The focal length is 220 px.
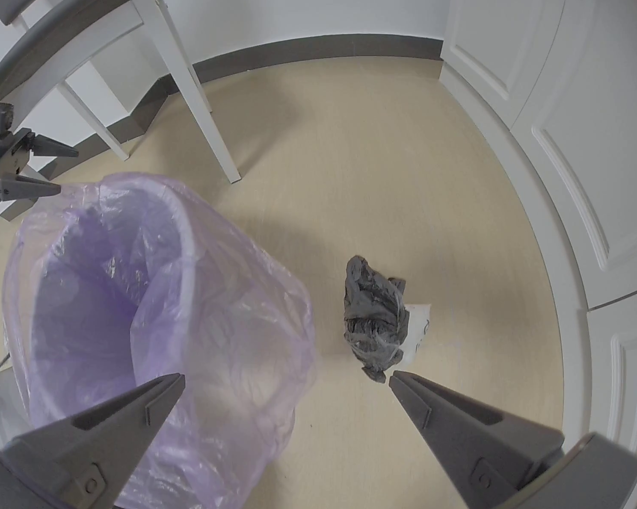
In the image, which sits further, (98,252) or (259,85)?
(259,85)

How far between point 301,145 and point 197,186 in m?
0.264

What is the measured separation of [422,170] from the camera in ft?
1.477

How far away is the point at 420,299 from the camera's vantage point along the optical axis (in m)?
0.344

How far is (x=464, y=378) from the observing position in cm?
29.0

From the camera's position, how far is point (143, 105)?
573mm

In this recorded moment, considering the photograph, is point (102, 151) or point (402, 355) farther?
point (102, 151)

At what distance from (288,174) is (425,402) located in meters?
0.461

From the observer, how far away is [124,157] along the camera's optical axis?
1.773 feet

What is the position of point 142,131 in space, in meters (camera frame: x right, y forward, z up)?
(-0.617, 0.588, 0.463)

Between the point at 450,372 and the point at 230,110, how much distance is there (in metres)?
0.840

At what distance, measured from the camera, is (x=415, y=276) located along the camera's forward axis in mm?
359

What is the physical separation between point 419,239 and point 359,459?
0.369 metres

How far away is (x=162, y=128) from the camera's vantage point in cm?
59.5

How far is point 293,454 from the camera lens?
253 mm

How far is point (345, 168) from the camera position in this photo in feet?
1.502

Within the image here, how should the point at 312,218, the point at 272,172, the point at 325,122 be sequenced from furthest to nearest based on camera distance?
1. the point at 325,122
2. the point at 272,172
3. the point at 312,218

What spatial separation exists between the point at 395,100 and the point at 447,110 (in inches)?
6.10

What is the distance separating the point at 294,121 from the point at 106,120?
68.9 cm

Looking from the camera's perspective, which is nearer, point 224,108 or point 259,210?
point 259,210

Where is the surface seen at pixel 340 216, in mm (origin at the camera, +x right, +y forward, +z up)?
(42, 410, 69)

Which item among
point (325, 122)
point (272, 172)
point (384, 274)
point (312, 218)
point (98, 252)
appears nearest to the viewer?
point (98, 252)

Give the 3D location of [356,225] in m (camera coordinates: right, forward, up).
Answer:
(0.068, 0.402, 0.053)
